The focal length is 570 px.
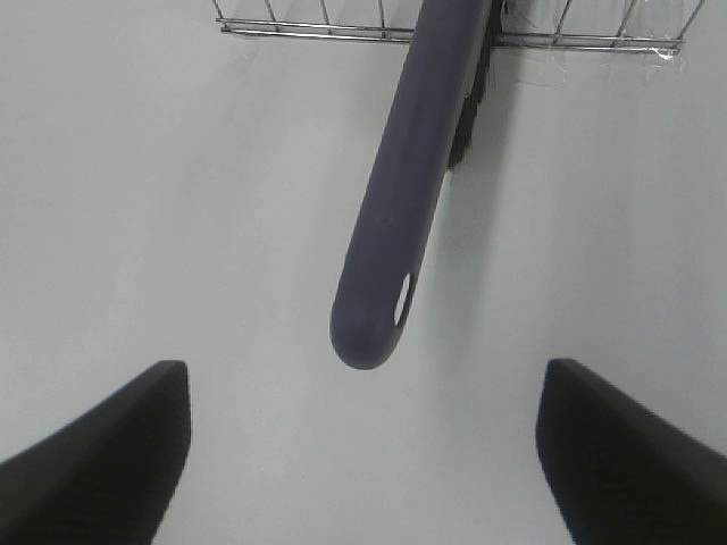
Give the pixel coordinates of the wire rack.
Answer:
(318,30)

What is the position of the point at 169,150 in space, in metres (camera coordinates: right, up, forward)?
(-0.128, 0.068, 0.378)

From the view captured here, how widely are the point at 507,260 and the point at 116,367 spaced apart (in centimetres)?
24.5

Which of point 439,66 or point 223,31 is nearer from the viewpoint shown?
point 439,66

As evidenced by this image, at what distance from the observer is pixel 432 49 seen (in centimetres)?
24.0

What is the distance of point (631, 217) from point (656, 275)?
0.04m

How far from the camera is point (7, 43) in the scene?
1.348 feet

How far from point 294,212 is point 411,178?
158mm

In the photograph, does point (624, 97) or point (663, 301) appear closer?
point (663, 301)

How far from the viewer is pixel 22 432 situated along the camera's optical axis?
34.6 cm

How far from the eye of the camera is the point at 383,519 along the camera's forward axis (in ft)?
1.03

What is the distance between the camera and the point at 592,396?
0.10m

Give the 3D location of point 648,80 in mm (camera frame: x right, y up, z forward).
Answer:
(175, 107, 354)

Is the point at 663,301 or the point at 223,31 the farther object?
the point at 223,31

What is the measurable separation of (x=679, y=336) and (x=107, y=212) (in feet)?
1.16

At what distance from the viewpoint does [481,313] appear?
1.089 feet

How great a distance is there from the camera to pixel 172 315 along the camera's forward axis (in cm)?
35.2

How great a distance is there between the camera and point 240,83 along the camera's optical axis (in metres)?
0.38
